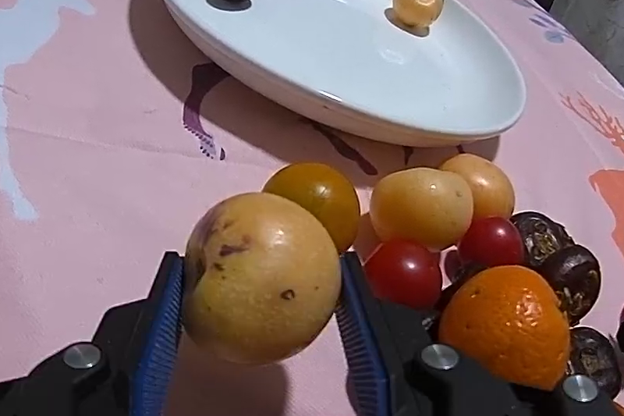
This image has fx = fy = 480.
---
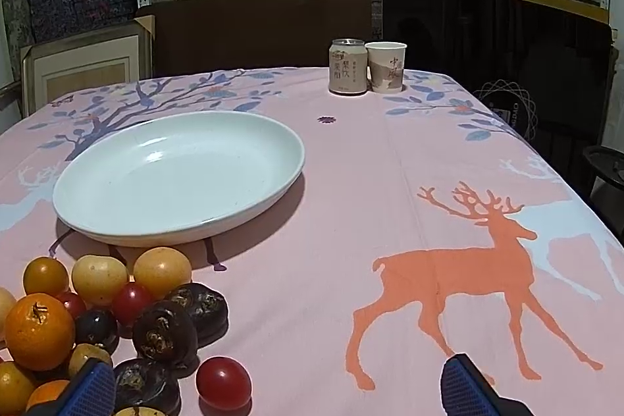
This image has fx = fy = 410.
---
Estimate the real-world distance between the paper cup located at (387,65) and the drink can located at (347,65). roughly 69 mm
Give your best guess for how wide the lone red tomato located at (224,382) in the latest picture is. roughly 30 mm
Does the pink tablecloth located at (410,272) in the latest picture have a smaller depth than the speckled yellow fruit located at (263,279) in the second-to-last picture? no
